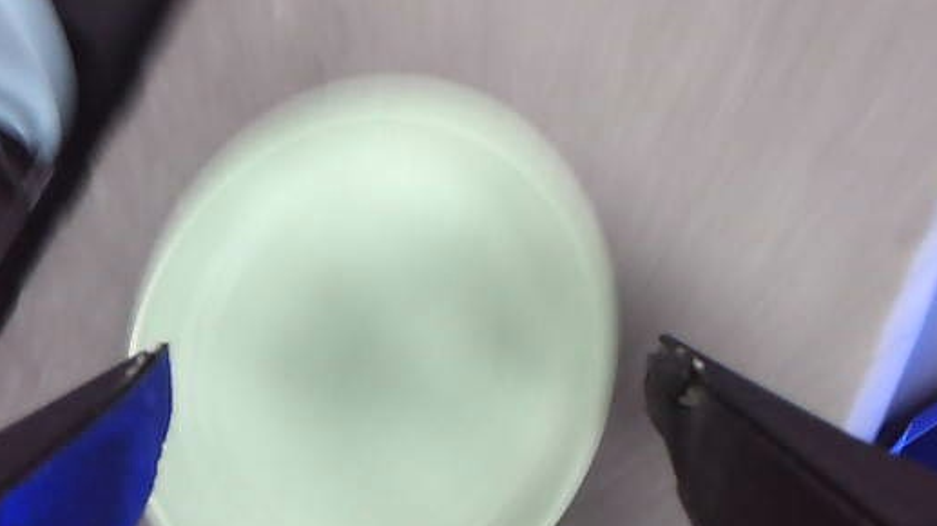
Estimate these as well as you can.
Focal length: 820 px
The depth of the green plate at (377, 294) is 33.7 cm.
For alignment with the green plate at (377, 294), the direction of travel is left.
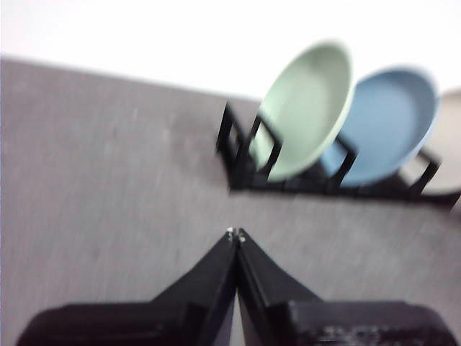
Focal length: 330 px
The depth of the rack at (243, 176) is 42.8 cm.
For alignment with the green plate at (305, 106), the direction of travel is right.
